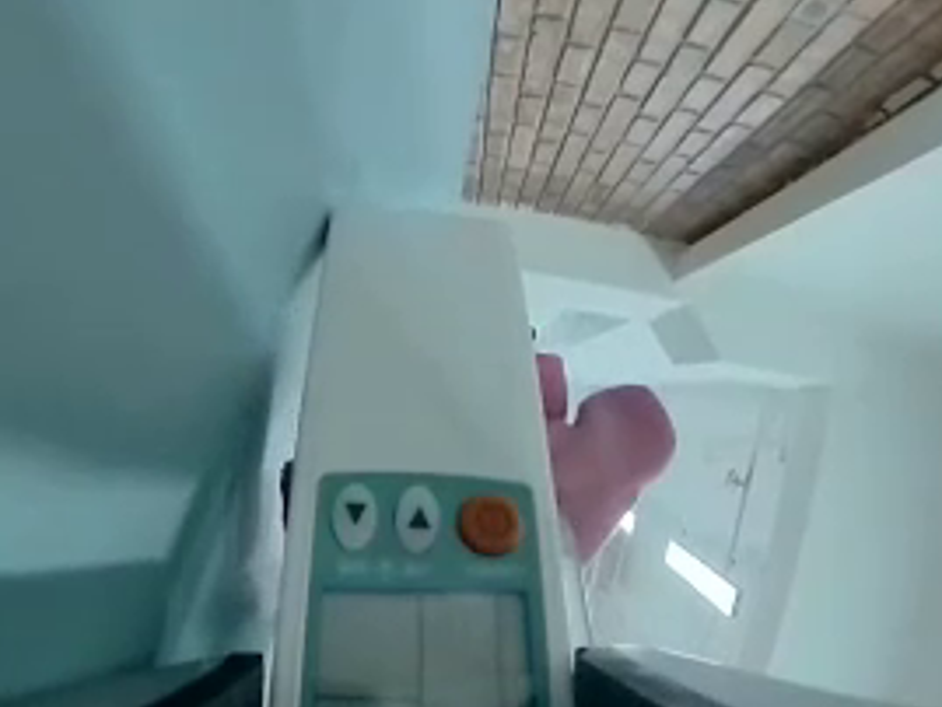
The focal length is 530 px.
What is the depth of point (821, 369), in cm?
152.6
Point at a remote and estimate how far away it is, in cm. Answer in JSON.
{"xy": [414, 568], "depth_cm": 9.3}
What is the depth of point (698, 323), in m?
1.547
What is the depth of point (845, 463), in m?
1.555
